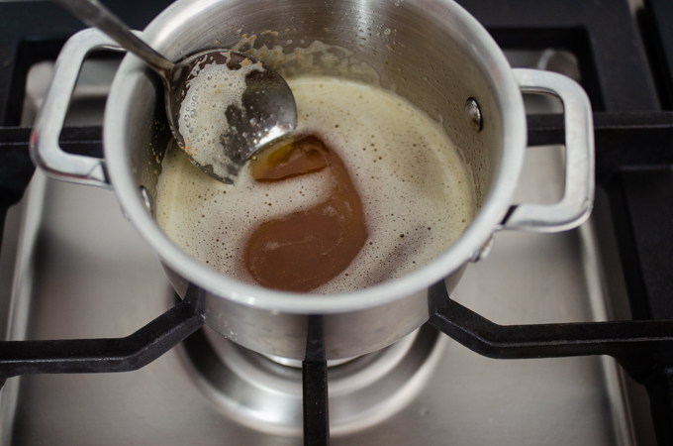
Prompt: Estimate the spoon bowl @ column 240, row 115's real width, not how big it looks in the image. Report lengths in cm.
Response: 6.4 cm

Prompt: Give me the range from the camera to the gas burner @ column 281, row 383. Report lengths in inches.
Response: 15.5 in

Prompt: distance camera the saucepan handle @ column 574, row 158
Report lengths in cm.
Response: 32.5 cm

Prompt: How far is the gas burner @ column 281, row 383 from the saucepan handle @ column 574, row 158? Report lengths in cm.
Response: 16.9 cm

